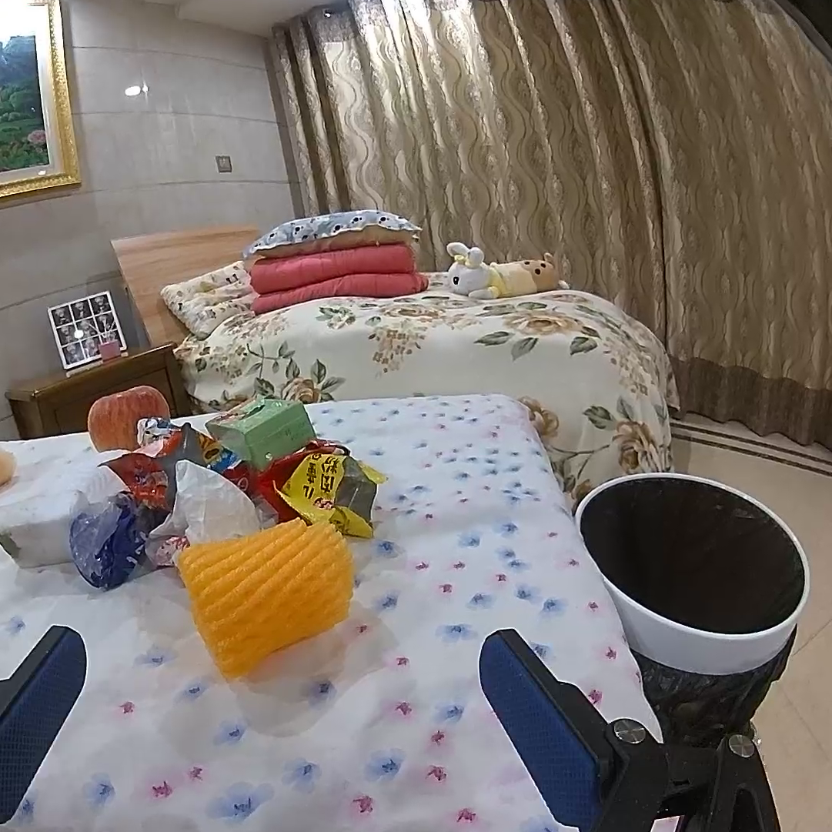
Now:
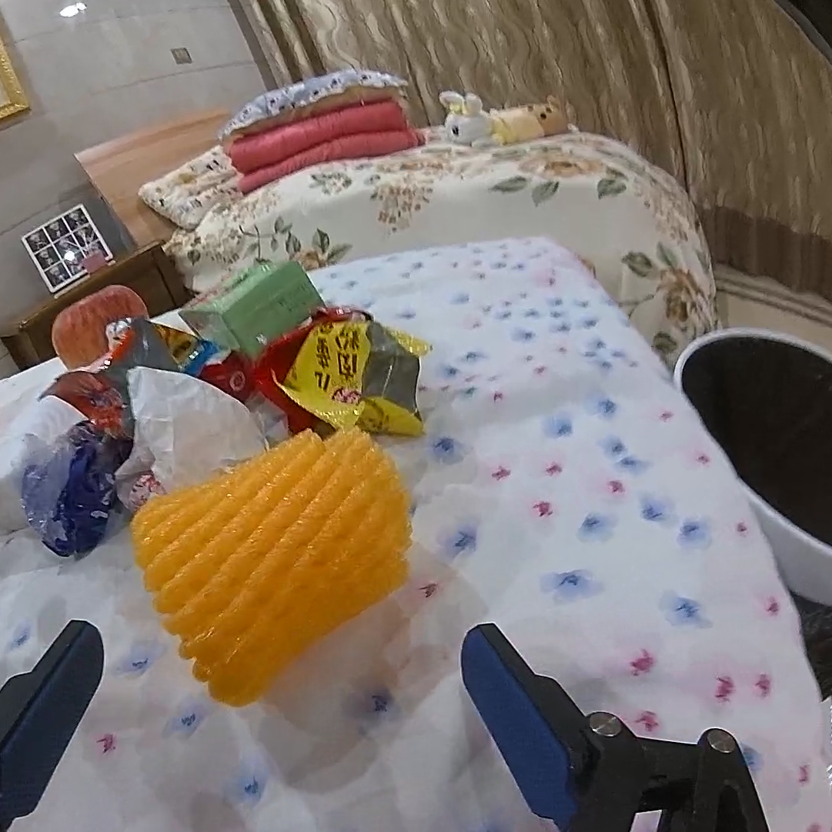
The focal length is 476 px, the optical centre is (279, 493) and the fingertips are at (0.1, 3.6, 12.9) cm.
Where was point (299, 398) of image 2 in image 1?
[290, 501]
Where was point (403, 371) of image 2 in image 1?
[365, 493]
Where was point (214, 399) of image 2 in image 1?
[233, 493]
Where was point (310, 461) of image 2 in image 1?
[297, 534]
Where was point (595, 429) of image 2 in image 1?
[495, 542]
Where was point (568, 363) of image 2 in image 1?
[487, 497]
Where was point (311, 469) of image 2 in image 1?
[296, 539]
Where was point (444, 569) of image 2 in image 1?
[373, 618]
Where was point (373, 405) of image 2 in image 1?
[340, 512]
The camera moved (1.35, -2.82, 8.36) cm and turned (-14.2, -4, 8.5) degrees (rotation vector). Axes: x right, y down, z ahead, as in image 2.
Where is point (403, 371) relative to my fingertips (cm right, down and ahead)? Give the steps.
In image 1: (365, 493)
Lens distortion: too large to triangulate
Estimated depth ~ 18.7 cm
Right of the camera ~ 5.1 cm
Down from the camera ~ -5.1 cm
From the fingertips = (right, down, depth) - fingertips = (5.1, -5.1, 18.7) - (0.1, 3.6, 12.9) = (5.0, -8.7, 5.8) cm
Between the fingers? no
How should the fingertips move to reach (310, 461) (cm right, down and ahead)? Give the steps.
In image 1: (297, 534)
Lens distortion: small
Without the rotation = (297, 534) rotated by (14.2, 4, -8.5) degrees = (328, 410)
Shift in y = 410 - 461 = -51 px
Pixels from centre = 410 - 493 = -83 px
Depth = (focal length * move down - pixels from centre * move ahead) / shift = (476 * (-2.82) - (-83) * 8.36) / (-51) = (-1342.32 - (-693.88)) / (-51) = -648.44 / (-51) = 12.7 cm
Right of the camera = (x - centre x) * depth / focal length = (310 - 279) * 12.7 / 476 = 0.8 cm
Down from the camera = (y - centre y) * depth / focal length = (461 - 493) * 12.7 / 476 = -0.9 cm
From the fingertips = (right, down, depth) - fingertips = (0.8, -0.9, 12.7) - (0.1, 3.6, 12.9) = (0.7, -4.5, -0.2) cm
Between the fingers? no
